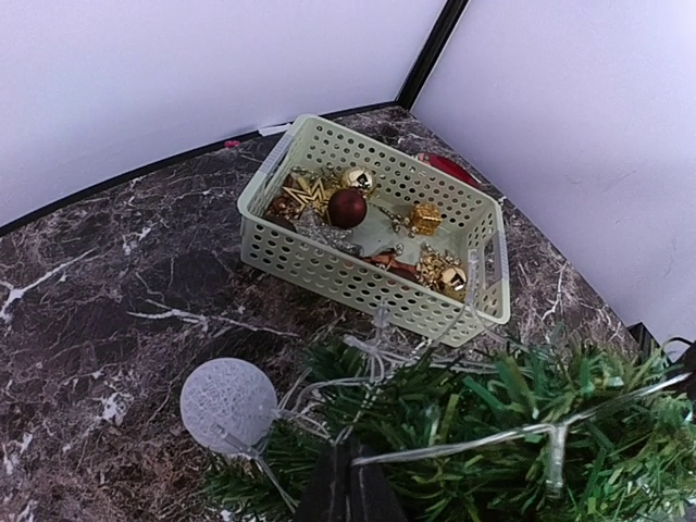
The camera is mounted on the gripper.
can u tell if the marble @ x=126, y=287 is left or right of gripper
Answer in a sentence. For alignment with the marble @ x=126, y=287, the direction of travel is left.
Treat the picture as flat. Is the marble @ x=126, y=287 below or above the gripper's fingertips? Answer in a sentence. In the picture, the marble @ x=126, y=287 is above the gripper's fingertips.
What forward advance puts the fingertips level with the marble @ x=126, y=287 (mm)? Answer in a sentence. Looking down the gripper's axis, the fingertips are behind the marble @ x=126, y=287 by 228 mm.
